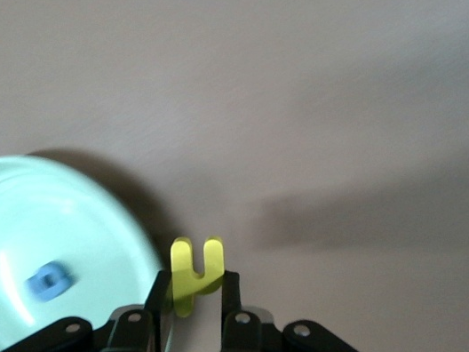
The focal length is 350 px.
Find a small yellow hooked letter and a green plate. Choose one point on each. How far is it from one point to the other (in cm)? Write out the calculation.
Small yellow hooked letter: at (189, 284), depth ≈ 14.7 cm
Green plate: at (11, 216), depth ≈ 25.6 cm
Gap across the image ≈ 14.3 cm
Depth gap = 25.6 − 14.7 = 10.9 cm
Straight-line distance = √(gap across the image² + depth gap²) = √(14.3² + 10.9²) = 18.0 cm
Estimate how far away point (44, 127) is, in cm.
24.2
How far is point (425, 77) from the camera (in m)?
0.18
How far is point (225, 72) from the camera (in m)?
0.21
